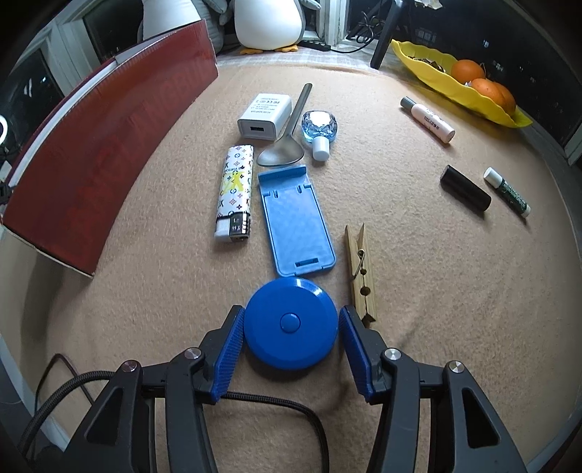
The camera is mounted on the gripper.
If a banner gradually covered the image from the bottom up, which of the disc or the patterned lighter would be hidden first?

the disc

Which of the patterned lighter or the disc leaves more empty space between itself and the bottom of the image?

the patterned lighter

